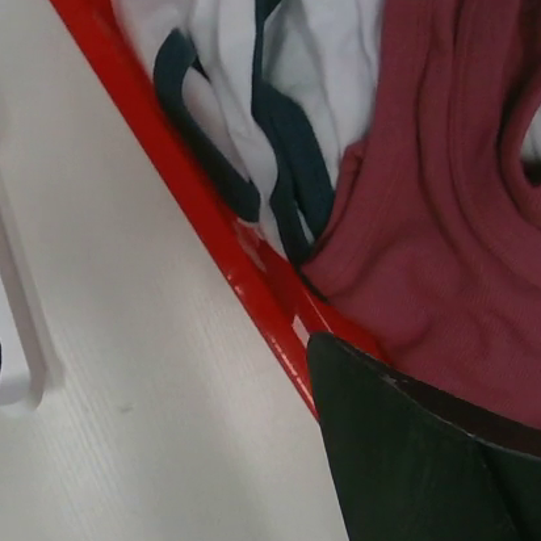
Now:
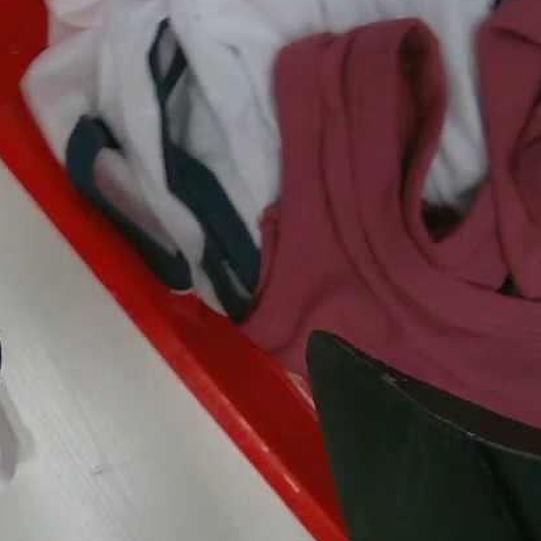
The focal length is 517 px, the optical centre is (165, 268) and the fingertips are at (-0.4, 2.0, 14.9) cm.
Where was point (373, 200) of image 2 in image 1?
[467, 144]
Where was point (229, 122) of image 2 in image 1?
[328, 50]
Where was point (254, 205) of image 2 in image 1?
[337, 142]
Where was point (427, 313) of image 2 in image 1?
[505, 267]
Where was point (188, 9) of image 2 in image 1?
out of view
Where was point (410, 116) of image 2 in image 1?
[521, 58]
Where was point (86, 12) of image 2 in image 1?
out of view
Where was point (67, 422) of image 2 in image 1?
[101, 354]
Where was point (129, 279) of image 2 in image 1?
[203, 198]
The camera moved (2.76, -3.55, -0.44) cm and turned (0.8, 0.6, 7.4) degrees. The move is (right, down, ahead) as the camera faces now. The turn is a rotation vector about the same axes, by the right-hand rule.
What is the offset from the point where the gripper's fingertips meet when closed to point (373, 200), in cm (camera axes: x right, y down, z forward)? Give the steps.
In image 1: (467, 144)
Lens distortion: small
Without the rotation = (467, 144) rotated by (-0.8, -0.6, -7.4) degrees = (441, 115)
Shift in y = 115 - 200 = -85 px
Pixels from centre = 115 - 268 = -153 px
Depth = (focal length * move down - pixels from centre * move ahead) / shift = (517 * (-3.55) - (-153) * (-0.44)) / (-85) = (-1835.35 - 67.32) / (-85) = -1902.67 / (-85) = 22.4 cm
Right of the camera = (x - centre x) * depth / focal length = (373 - 165) * 22.4 / 517 = 9.0 cm
Down from the camera = (y - centre y) * depth / focal length = (200 - 268) * 22.4 / 517 = -2.9 cm
From the fingertips = (right, down, depth) - fingertips = (9.0, -2.9, 22.4) - (-0.4, 2.0, 14.9) = (9.4, -4.9, 7.5) cm
Between the fingers? no
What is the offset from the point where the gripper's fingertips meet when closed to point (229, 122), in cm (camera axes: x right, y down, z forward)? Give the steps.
In image 1: (328, 50)
Lens distortion: small
Without the rotation = (328, 50) rotated by (-0.8, -0.6, -7.4) degrees = (292, 40)
Shift in y = 40 - 122 = -82 px
Pixels from centre = 40 - 268 = -228 px
Depth = (focal length * move down - pixels from centre * move ahead) / shift = (517 * (-3.55) - (-228) * (-0.44)) / (-82) = (-1835.35 - 100.32) / (-82) = -1935.67 / (-82) = 23.6 cm
Right of the camera = (x - centre x) * depth / focal length = (229 - 165) * 23.6 / 517 = 2.9 cm
Down from the camera = (y - centre y) * depth / focal length = (122 - 268) * 23.6 / 517 = -6.7 cm
From the fingertips = (right, down, depth) - fingertips = (2.9, -6.7, 23.6) - (-0.4, 2.0, 14.9) = (3.3, -8.7, 8.7) cm
Between the fingers? no
